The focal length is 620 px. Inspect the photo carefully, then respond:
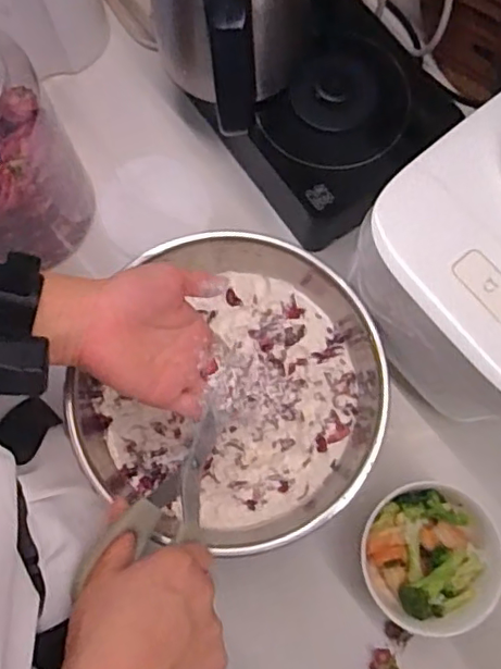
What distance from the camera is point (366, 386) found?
1.837 feet

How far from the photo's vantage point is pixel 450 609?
523 mm

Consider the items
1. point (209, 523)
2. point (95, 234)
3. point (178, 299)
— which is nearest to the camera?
point (178, 299)

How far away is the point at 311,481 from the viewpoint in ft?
1.79

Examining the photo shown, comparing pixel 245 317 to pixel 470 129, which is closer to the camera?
pixel 470 129

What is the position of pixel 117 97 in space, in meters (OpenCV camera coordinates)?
(-0.145, -0.260, 0.660)

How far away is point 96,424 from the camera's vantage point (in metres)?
0.54

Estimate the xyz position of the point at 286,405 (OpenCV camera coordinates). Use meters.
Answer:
(0.032, 0.063, 0.565)

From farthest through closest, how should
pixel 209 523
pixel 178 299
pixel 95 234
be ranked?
pixel 95 234, pixel 209 523, pixel 178 299

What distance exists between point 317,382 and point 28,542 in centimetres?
28.1

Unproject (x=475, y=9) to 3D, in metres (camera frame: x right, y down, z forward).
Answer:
(0.221, -0.321, 0.591)

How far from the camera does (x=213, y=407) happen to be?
0.46 meters

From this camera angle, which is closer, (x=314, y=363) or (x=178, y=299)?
(x=178, y=299)

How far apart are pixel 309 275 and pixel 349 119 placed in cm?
15.2

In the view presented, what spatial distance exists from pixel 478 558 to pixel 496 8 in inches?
19.59

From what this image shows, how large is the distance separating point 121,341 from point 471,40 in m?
0.48

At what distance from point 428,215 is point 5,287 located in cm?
28.9

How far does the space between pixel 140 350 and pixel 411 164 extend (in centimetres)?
23.8

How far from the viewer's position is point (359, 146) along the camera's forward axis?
64.9 cm

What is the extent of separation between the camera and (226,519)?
1.756 ft

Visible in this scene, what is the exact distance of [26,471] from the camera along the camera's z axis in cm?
40.9

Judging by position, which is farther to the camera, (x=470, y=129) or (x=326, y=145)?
(x=326, y=145)

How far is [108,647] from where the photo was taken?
346mm
